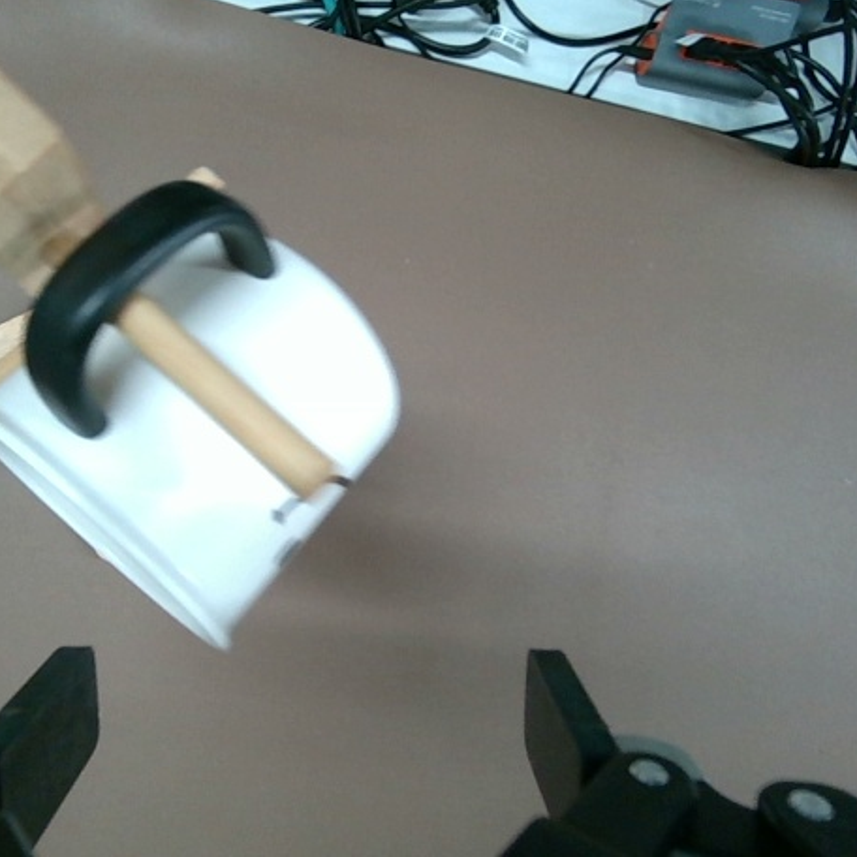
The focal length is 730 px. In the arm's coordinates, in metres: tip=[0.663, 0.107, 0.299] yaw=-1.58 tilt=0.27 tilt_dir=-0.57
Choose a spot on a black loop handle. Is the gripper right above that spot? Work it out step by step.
Black loop handle: pixel (81, 297)
Going straight down, the gripper lands at: (274, 579)
Offset right in the picture ≈ -0.047 m
Offset up in the picture ≈ 0.081 m
Picture right, in the arm's axes = (cos(yaw), sin(yaw)) = (cos(-1.58), sin(-1.58)) = (-0.009, -1.000)
Picture up, in the arm's axes = (-sin(yaw), cos(yaw)) = (1.000, -0.009)
Move = offset right × picture right + offset up × picture up = -0.047 × (-0.009, -1.000) + 0.081 × (1.000, -0.009) = (0.081, 0.046) m
Target = tip + move = (0.663, 0.107) + (0.081, 0.046) = (0.744, 0.153) m
Length of the move = √(0.081² + 0.046²) = 0.093 m
Lined up (within 0.02 m)? 0.093 ≥ 0.02, so no
